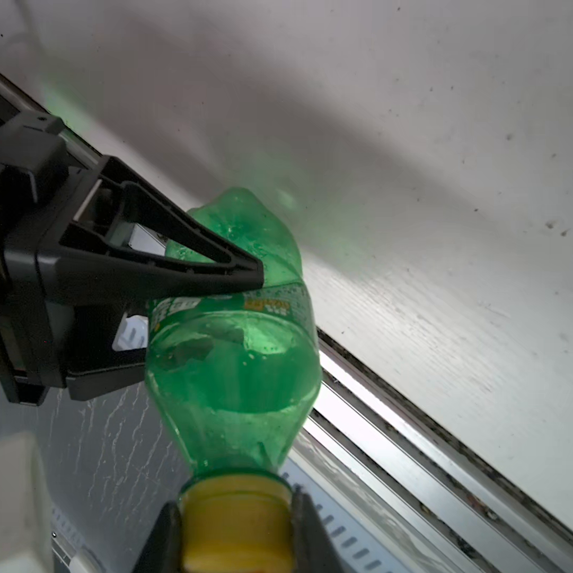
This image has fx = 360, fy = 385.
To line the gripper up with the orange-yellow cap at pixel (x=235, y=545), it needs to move 1 mm left.
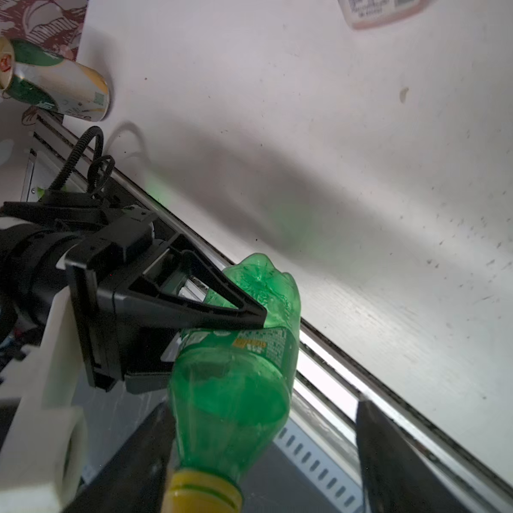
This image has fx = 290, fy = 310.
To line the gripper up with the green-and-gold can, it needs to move 259 mm left.
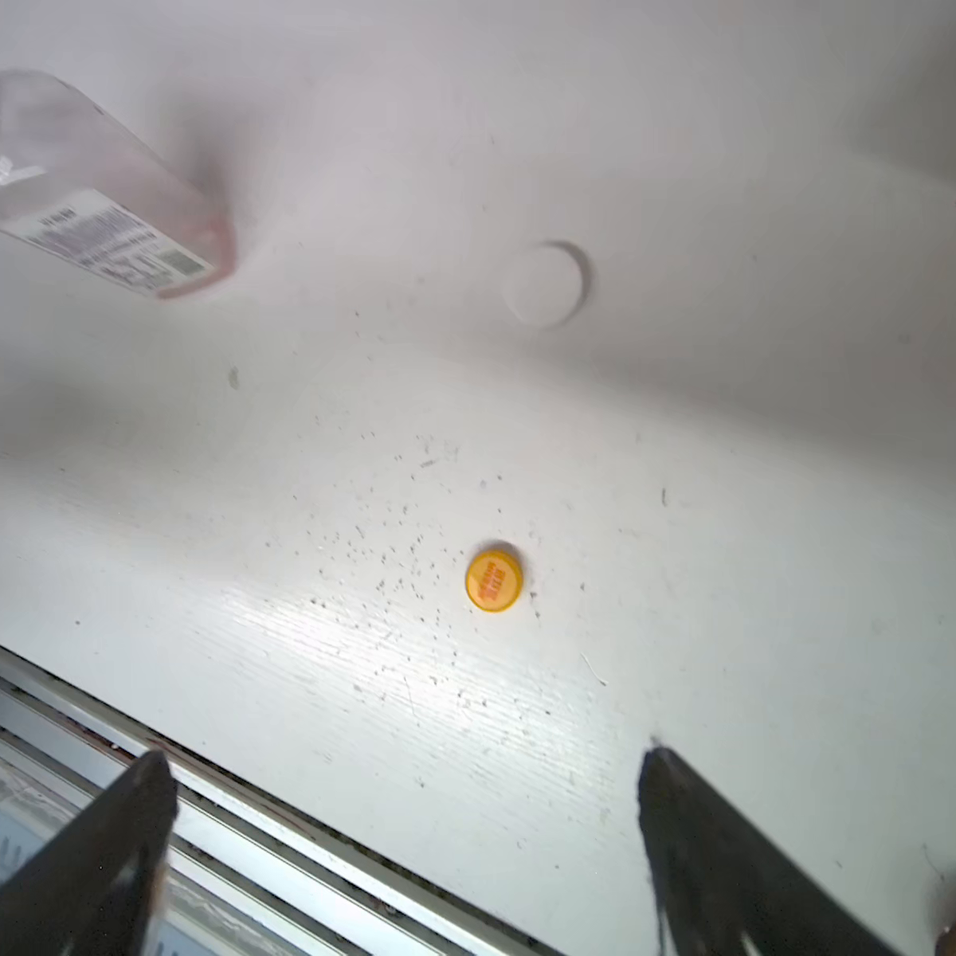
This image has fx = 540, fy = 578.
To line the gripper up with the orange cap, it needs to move 43 mm right.
